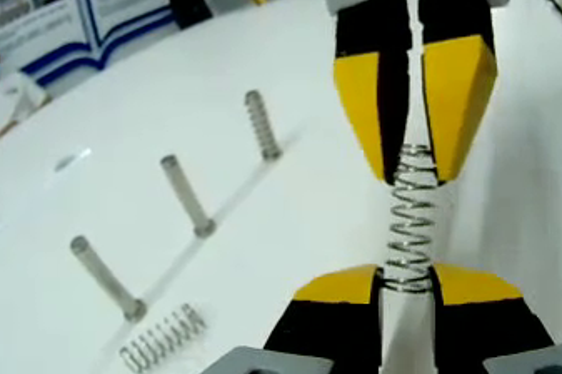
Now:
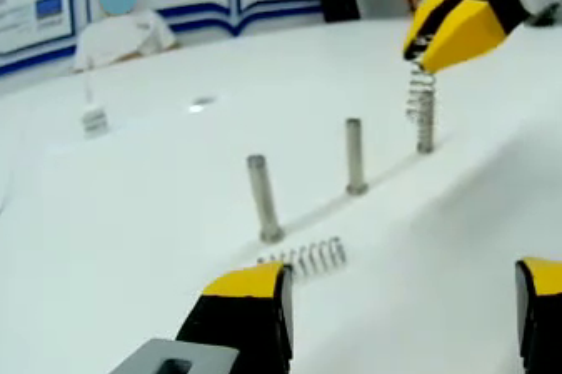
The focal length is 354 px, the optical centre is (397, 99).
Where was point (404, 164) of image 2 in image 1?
[252, 179]
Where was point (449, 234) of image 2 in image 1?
[308, 259]
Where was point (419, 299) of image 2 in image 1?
hidden
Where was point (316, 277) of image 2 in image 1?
[184, 351]
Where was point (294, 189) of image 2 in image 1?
[147, 246]
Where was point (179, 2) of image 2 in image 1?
[40, 53]
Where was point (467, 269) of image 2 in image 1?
hidden
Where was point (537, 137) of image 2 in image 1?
hidden
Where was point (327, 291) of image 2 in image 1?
[198, 365]
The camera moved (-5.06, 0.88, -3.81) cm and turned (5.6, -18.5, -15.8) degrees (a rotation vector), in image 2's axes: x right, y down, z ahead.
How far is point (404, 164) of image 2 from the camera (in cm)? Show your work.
In image 1: (252, 179)
Lens distortion: too large to triangulate
Depth by eye ≈ 30.7 cm
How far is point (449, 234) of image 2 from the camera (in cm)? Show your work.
In image 1: (308, 259)
Lens distortion: too large to triangulate
Depth by eye ≈ 21.6 cm
